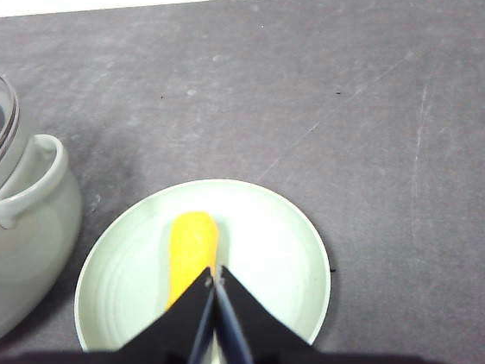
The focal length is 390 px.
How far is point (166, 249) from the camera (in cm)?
35.4
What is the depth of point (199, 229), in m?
0.32
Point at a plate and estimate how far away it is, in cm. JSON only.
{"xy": [278, 246], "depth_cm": 33.5}
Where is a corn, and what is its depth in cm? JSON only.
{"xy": [190, 246], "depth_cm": 30.7}
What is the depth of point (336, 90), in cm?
47.3
